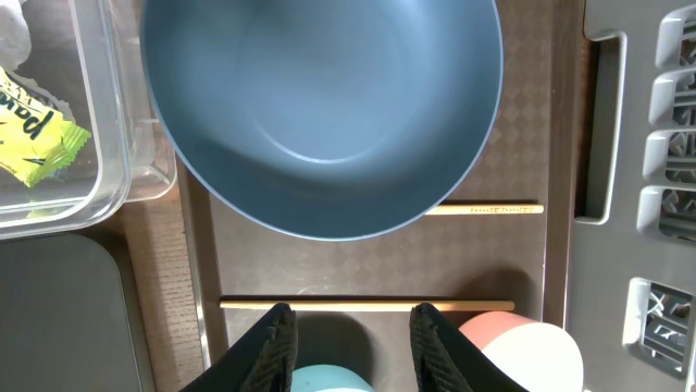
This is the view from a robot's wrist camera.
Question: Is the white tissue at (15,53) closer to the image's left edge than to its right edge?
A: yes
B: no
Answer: A

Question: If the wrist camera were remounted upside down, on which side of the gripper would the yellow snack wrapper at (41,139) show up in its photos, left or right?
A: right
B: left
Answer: A

